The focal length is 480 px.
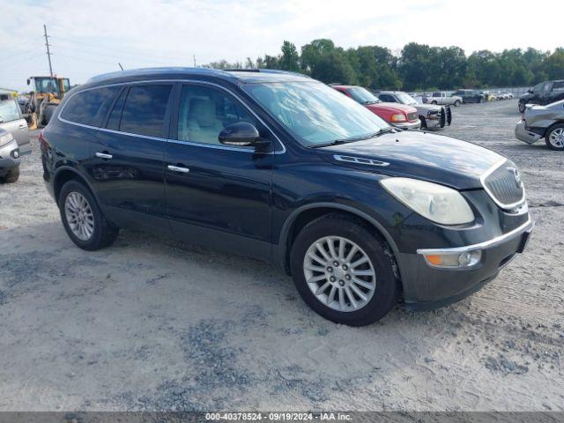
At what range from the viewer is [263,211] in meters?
3.83

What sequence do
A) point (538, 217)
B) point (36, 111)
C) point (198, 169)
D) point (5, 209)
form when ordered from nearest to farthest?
point (198, 169) < point (538, 217) < point (5, 209) < point (36, 111)

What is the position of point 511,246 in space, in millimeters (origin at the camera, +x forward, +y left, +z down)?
(3414, -1645, 249)

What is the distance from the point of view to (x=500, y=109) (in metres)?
36.8

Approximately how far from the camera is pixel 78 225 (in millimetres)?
5480

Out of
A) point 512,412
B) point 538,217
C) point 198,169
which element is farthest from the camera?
point 538,217

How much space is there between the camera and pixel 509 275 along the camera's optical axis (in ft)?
14.4

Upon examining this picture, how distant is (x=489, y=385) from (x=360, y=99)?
1349cm

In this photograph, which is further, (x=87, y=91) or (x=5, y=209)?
(x=5, y=209)

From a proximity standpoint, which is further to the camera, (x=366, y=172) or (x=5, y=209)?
(x=5, y=209)

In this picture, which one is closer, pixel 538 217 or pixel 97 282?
pixel 97 282

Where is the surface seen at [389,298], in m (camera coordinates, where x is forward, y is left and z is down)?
(3.32, -0.75, 0.61)

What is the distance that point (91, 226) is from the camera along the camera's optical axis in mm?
5371

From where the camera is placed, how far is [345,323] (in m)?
3.57

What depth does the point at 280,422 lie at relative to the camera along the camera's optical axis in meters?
2.63

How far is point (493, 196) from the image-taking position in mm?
3377

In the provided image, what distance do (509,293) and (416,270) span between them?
1340 millimetres

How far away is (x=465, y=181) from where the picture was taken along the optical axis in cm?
330

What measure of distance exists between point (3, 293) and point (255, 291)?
2.31m

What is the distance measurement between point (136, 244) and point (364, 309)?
3.20 meters

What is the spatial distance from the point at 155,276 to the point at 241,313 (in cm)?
123

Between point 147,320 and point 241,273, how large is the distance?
1.13m

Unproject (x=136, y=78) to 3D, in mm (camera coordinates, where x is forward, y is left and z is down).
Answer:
(4855, 1486, -1351)
